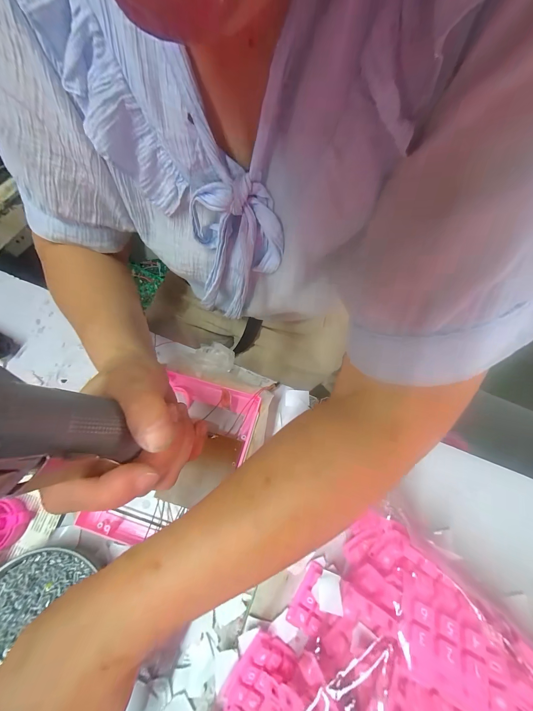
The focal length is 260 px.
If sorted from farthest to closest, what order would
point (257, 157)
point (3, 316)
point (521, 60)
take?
1. point (3, 316)
2. point (257, 157)
3. point (521, 60)

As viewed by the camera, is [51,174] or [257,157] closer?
[257,157]

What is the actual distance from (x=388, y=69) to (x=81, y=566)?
43.2 centimetres

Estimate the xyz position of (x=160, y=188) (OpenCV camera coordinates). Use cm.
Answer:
(-8.9, -14.1, 22.1)

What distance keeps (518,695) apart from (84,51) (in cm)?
47.3

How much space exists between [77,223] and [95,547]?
329 mm

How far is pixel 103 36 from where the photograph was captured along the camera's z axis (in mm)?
153

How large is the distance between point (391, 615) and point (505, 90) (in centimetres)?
30.5

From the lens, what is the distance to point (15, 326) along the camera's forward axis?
36.3 cm

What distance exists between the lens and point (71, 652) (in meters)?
0.155

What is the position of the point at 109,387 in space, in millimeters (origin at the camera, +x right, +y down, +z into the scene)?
(-92, 19, 153)

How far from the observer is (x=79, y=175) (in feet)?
0.759

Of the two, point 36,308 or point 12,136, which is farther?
point 36,308

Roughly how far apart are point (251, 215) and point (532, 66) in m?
0.153

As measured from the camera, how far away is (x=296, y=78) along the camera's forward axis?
0.134 metres

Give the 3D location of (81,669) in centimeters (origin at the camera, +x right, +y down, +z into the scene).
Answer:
(-10.8, 18.3, 15.3)

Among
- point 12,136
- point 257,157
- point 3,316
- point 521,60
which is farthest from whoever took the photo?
point 3,316

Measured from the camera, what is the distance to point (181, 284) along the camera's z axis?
45.3 centimetres

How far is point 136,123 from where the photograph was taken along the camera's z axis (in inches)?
7.32

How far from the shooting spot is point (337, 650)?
0.215 meters

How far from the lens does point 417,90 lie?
0.121 m

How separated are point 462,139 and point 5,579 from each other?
465mm
